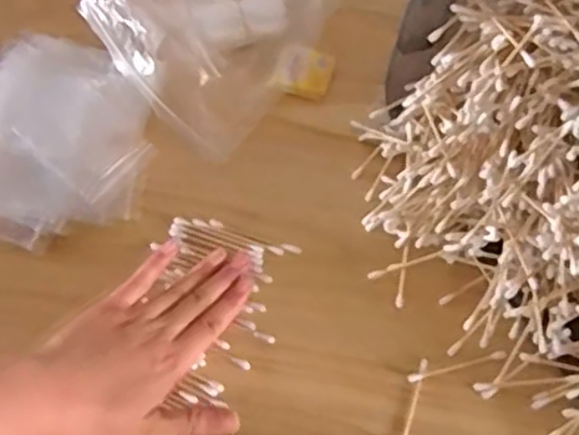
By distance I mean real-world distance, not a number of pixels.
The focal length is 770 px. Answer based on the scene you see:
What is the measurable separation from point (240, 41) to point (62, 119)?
15.8cm

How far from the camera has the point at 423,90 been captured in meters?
0.570

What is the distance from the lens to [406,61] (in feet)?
1.915

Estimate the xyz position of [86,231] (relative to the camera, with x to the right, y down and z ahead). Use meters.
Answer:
(-0.154, 0.010, 0.580)

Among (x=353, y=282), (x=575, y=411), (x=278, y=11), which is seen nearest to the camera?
(x=575, y=411)

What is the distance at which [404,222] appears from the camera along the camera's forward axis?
565 mm

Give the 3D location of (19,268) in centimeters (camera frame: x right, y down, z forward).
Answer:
(-19.9, 3.7, 56.4)

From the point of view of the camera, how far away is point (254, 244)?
1.886ft

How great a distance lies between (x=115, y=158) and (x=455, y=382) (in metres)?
0.304

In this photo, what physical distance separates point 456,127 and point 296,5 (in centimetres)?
19.7

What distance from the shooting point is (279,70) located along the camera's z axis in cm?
63.7

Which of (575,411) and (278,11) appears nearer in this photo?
(575,411)

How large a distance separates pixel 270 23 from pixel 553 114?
24.5 centimetres

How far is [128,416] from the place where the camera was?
0.466 m

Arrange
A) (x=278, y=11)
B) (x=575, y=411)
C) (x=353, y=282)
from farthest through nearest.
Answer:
(x=278, y=11)
(x=353, y=282)
(x=575, y=411)

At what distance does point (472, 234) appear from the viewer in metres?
0.538

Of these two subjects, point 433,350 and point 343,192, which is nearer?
point 433,350

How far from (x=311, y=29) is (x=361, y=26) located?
0.045 m

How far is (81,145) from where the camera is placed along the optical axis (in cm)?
60.6

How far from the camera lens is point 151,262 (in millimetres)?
538

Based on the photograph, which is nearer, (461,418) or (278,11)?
(461,418)

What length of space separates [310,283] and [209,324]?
0.278ft

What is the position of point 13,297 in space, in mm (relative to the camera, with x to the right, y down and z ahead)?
(-201, 58, 556)
